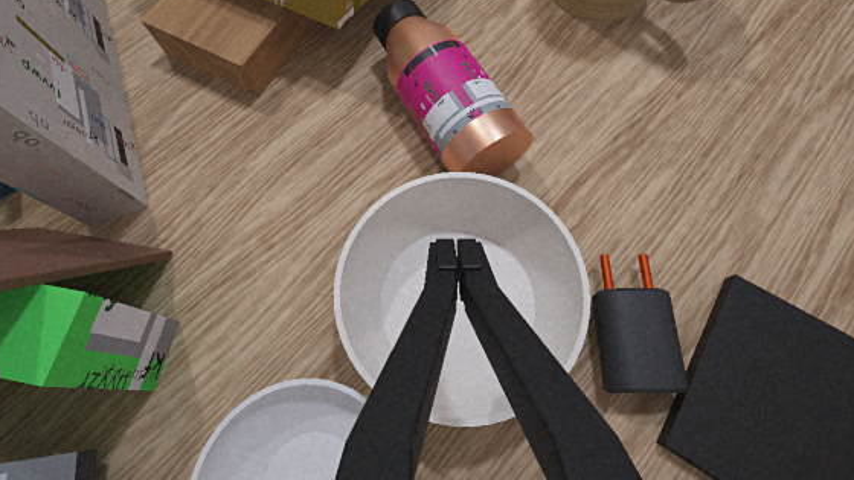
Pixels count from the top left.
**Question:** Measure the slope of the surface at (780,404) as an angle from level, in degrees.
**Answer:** 0

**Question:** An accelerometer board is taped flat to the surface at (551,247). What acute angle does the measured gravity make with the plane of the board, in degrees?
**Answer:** 16

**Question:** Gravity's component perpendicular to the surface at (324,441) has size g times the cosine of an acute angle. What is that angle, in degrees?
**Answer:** 1

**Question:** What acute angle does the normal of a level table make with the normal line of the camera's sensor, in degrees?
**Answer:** 18

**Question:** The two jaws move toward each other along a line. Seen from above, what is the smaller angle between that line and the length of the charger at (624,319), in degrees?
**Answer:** 89

